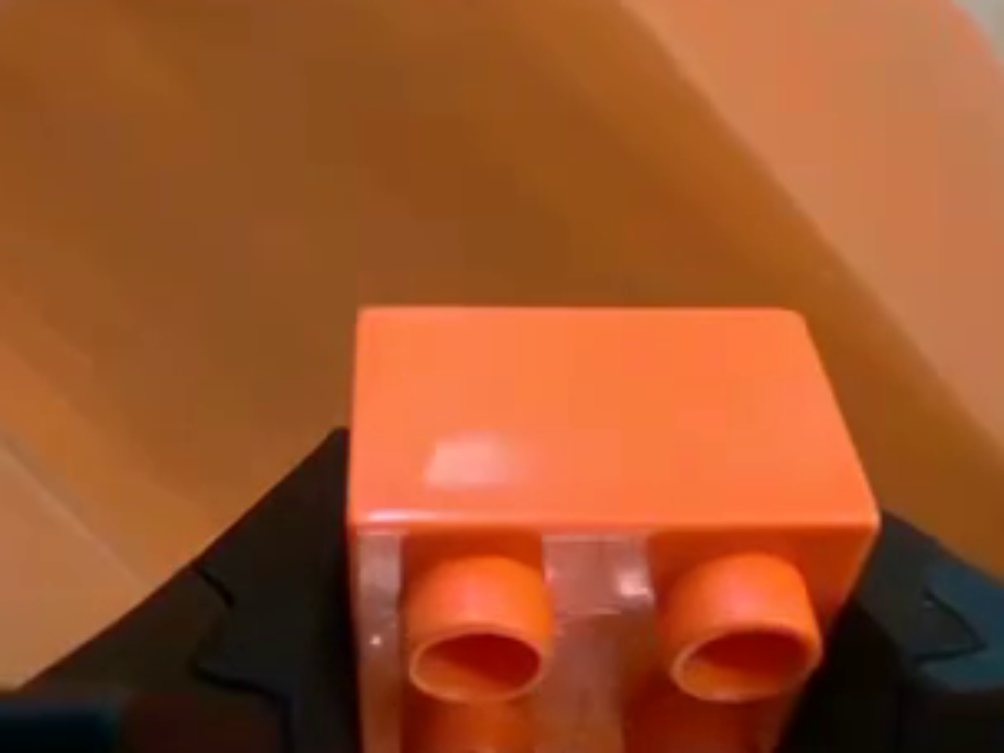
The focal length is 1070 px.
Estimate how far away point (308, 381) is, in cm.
15.3
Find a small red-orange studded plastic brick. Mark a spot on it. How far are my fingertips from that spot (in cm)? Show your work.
Where the fingertips would meet: pixel (535, 469), depth ≈ 10.9 cm
Small red-orange studded plastic brick: pixel (619, 516), depth ≈ 6.5 cm
Forward = object depth - fingertip depth = 6.5 - 10.9 = -4.4 cm
Right of the fingertips ≈ 0.1 cm
Down from the fingertips ≈ -0.4 cm
Straight-line distance = √(forward² + right² + down²) = √((-4.4)² + 0.1² + (-0.4)²) = 4.4 cm
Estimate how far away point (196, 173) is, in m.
0.146
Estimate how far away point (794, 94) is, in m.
0.140
